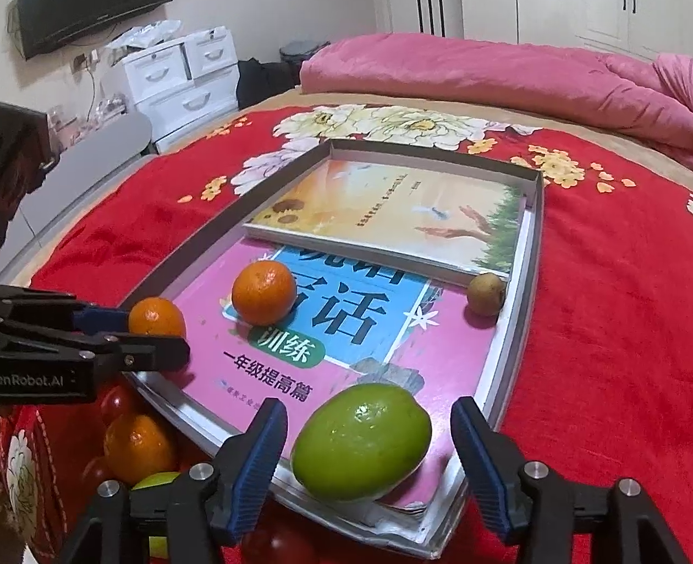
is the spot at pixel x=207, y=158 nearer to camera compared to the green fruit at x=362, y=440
No
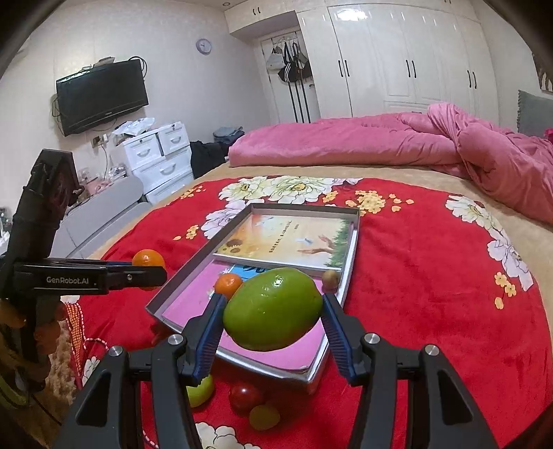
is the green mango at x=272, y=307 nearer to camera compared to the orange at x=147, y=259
Yes
